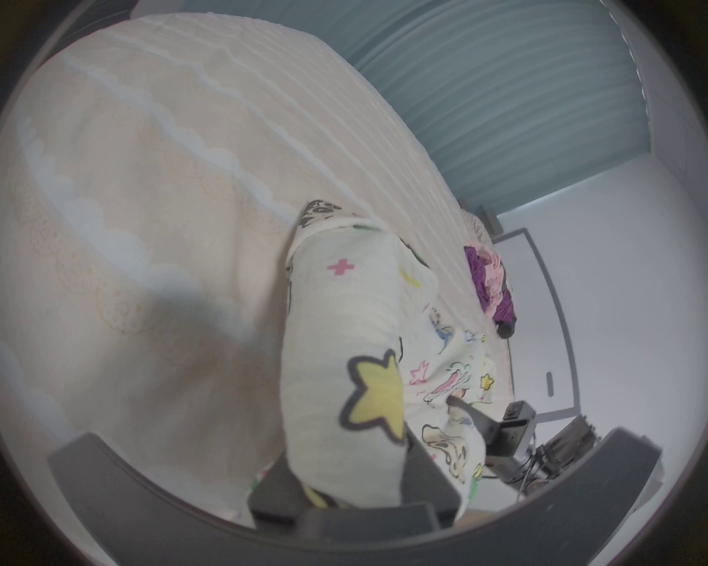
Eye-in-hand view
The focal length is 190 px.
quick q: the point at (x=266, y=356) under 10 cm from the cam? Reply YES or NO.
YES
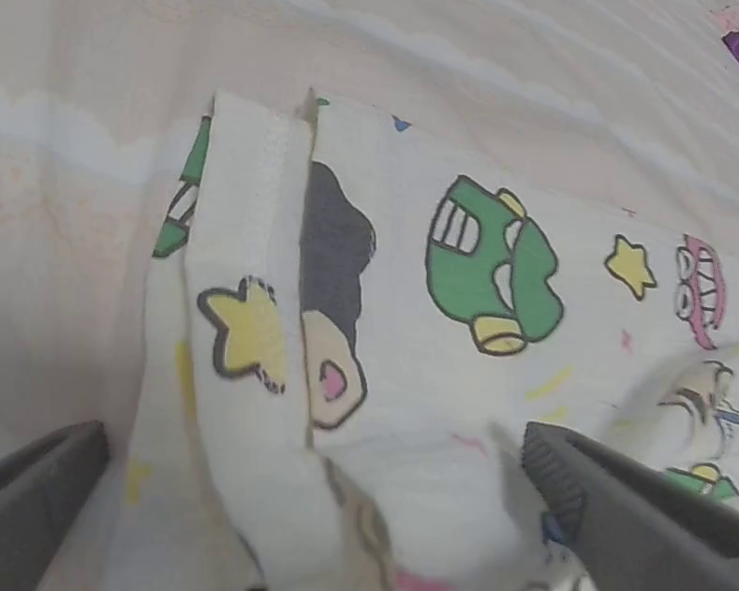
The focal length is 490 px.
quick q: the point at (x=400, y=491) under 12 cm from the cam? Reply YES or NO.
YES
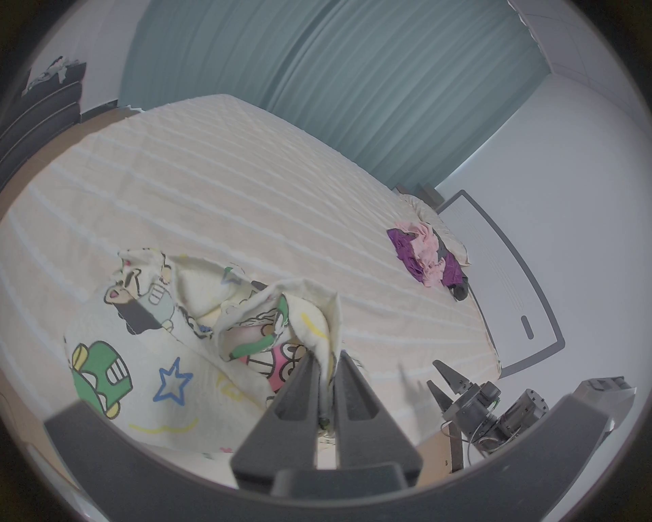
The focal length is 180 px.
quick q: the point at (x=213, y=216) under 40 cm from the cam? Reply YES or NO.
YES
